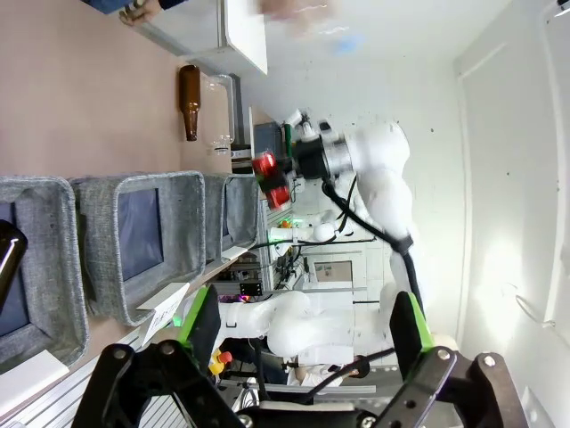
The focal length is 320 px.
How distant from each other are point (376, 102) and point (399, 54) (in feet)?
2.26

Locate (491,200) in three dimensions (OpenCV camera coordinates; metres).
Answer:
(2.249, -0.203, 3.029)

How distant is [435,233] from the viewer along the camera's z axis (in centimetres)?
387.0

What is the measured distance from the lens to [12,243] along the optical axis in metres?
0.26

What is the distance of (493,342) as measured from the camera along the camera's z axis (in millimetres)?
2887

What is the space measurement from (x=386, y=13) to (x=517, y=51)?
4.167ft

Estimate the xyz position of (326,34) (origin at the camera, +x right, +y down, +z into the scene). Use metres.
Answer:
(0.436, -1.944, 3.012)

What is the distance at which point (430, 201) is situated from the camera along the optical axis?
3.83 meters

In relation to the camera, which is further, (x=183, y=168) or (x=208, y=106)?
(x=208, y=106)

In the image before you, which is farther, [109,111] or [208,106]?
[208,106]

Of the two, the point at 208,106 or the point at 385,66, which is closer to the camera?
the point at 208,106

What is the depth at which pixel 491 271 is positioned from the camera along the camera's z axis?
306.8cm

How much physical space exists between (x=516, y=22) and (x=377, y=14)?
1.33 m

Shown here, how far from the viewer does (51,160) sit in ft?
1.24

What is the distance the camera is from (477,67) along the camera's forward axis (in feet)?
9.34

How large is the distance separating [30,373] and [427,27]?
3.64 metres

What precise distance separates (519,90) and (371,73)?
6.343 ft

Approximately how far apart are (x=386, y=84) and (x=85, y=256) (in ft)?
13.17

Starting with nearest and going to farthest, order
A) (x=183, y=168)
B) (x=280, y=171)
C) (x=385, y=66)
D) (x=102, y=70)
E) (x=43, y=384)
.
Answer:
(x=43, y=384)
(x=102, y=70)
(x=280, y=171)
(x=183, y=168)
(x=385, y=66)

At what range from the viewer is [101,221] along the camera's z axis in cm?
39.1

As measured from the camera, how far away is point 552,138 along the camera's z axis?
71.68 inches

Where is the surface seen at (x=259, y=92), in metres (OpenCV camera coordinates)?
(-0.339, -1.687, 4.086)

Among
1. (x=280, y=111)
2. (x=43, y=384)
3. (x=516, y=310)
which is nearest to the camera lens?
(x=43, y=384)
